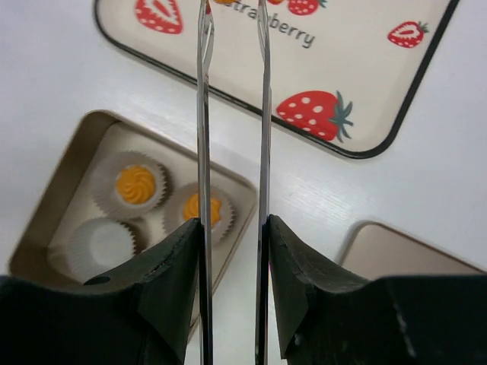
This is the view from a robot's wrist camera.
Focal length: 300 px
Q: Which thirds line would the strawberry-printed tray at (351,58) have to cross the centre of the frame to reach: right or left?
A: left
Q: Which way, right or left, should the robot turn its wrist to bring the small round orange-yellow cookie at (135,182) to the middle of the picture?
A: left
